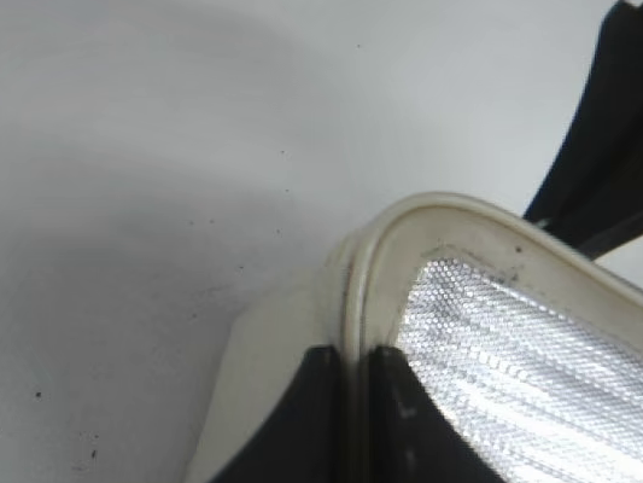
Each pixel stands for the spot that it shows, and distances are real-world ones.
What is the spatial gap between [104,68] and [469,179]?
0.625 feet

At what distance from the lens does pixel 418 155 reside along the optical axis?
0.312 metres

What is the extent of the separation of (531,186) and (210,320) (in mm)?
187

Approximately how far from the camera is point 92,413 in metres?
0.243

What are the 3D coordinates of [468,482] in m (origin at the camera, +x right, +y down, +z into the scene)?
(0.018, 0.030, 0.074)

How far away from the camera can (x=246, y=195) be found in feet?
0.928

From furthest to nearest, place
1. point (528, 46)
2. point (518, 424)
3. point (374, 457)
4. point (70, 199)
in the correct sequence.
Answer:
point (528, 46) → point (70, 199) → point (518, 424) → point (374, 457)

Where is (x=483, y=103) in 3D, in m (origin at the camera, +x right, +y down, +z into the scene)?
(0.091, -0.078, 0.331)

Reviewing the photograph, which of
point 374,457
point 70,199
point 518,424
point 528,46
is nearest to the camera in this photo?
point 374,457

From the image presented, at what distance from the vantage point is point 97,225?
26.3 cm

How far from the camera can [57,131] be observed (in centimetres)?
27.0

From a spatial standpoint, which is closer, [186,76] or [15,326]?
[15,326]

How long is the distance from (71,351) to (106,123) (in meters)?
0.103

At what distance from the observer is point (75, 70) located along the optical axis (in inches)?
10.99

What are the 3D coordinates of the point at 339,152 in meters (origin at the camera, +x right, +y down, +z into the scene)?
(0.009, -0.045, 0.301)

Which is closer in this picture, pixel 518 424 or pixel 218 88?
pixel 518 424

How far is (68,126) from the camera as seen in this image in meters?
0.272

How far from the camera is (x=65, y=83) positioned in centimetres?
27.6

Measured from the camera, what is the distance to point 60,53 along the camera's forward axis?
280 mm

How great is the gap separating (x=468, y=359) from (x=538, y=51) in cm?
22.6

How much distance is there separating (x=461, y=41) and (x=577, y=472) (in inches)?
9.17

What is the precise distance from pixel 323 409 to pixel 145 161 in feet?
0.688
